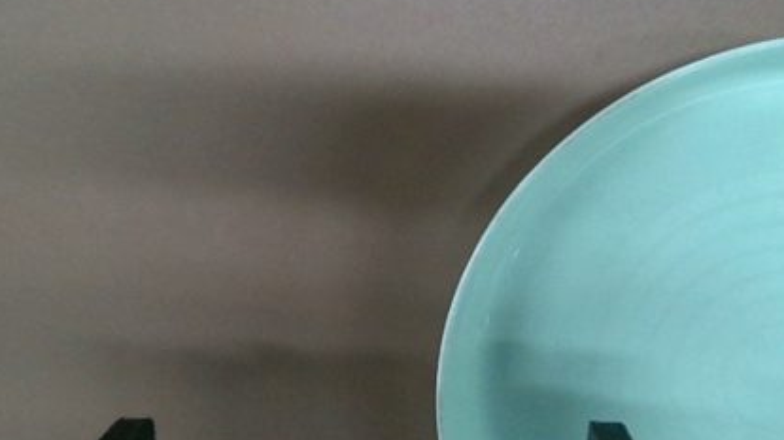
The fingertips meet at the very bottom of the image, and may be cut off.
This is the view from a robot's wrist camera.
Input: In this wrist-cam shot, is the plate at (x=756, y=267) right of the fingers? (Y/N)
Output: Y
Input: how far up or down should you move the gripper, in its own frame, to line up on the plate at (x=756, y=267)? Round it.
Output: up 0.03 m
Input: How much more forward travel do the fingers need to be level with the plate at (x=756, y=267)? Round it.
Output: 0.03 m
